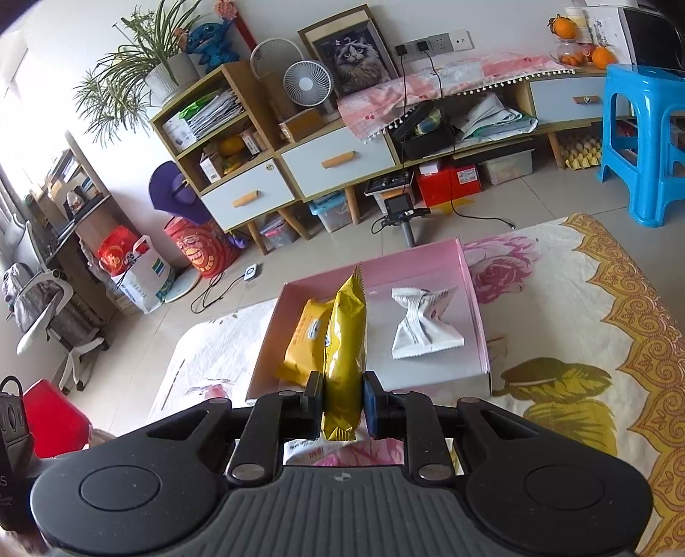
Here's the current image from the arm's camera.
In terms of distance to the camera, between the tripod near <405, 214> and the yellow packet near <304, 339> the larger belongs to the tripod.
The distance between the lens and the white packet near <422, 324> is 306 mm.
Measured from the camera, pixel <530, 86> is 735 mm away.
From the lens, pixel <340, 96> is about 1059 mm away.
